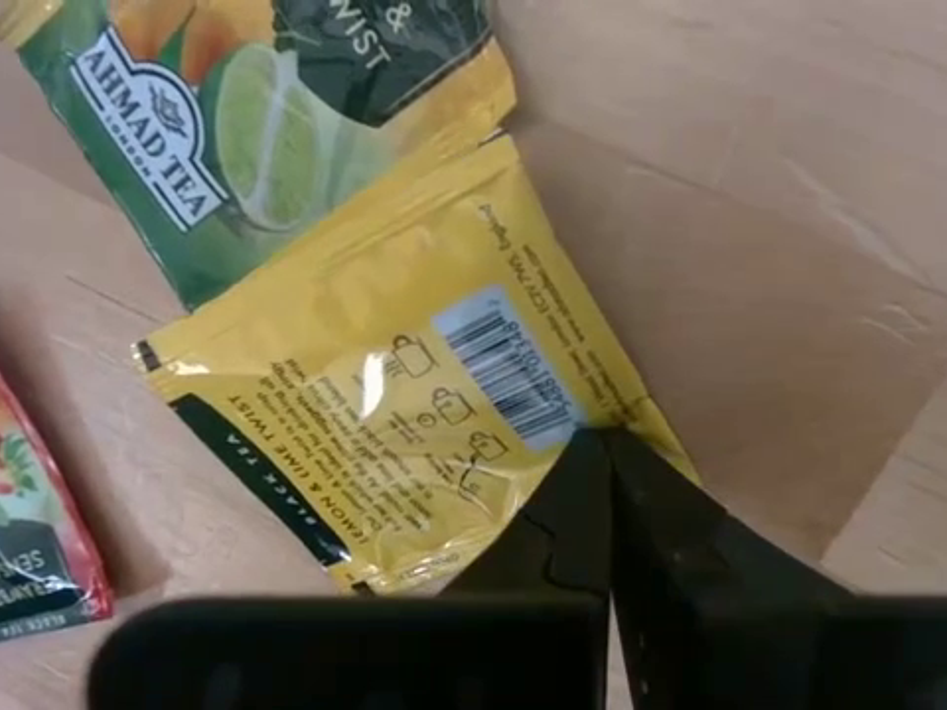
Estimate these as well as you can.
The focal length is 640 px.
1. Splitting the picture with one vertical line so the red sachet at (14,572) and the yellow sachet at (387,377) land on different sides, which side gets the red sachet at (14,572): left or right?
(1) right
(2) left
(2)
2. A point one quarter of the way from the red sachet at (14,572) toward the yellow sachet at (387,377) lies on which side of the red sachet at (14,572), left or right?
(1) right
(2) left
(1)
